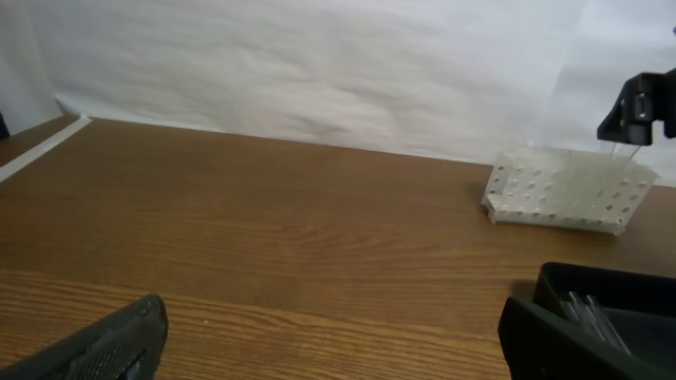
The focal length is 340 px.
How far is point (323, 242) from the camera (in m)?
0.40
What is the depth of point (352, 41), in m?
0.55
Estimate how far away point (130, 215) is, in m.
0.41
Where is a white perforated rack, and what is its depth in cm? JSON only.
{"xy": [560, 188], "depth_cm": 44.3}
